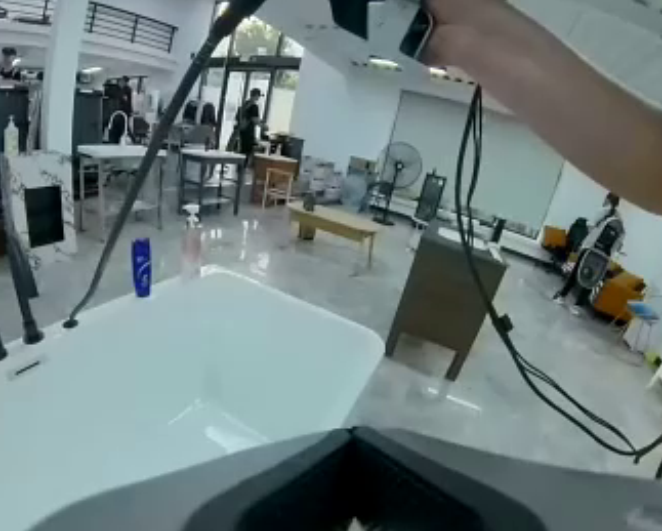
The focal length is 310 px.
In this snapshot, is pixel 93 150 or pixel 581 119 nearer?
pixel 581 119

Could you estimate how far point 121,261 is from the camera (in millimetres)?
2285

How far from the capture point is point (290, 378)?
3.420 feet

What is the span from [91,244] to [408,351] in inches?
110.21

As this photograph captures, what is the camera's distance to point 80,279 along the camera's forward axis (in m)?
1.893

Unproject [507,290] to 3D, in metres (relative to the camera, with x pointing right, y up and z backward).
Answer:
(2.218, -0.295, -3.571)

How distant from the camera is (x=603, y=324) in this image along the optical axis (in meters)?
3.163

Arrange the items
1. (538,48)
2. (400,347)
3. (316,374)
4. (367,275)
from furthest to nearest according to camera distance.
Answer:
(367,275), (400,347), (316,374), (538,48)

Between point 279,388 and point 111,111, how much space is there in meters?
3.552

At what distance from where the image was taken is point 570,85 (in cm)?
19.5

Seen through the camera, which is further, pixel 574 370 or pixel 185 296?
pixel 574 370

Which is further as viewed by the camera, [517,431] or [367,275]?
[367,275]

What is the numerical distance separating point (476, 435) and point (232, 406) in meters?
1.174

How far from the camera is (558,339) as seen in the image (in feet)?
8.427

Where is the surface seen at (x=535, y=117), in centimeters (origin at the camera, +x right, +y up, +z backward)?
(18.1, 13.4, -23.3)

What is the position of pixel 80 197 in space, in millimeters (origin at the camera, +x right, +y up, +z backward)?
(-2392, 671, -2508)

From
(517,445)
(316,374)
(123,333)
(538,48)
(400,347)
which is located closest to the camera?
(538,48)

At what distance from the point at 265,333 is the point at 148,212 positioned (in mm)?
3279

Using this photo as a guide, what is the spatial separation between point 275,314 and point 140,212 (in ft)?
10.719

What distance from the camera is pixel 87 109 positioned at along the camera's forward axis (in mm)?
2375

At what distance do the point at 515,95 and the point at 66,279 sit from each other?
2.620 m

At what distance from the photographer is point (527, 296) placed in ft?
11.581

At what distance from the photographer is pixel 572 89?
19.6 cm
